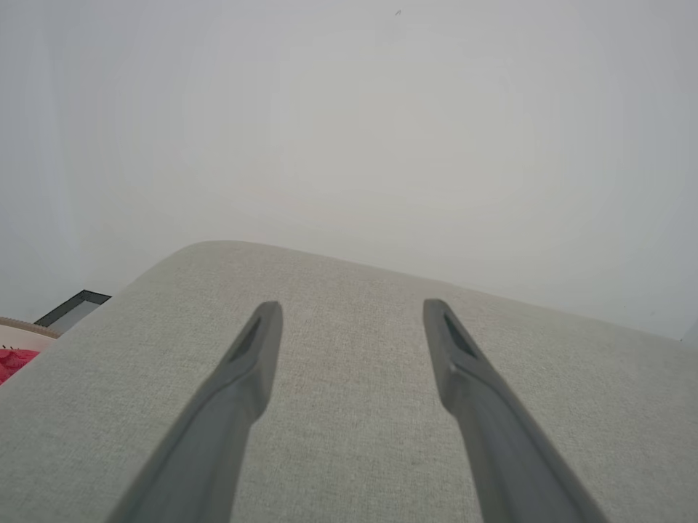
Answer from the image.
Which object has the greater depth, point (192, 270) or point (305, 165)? point (305, 165)
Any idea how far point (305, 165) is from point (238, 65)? approx. 19 centimeters
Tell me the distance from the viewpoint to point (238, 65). approx. 58 centimeters
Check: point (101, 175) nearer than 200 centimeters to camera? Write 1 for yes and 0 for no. 1
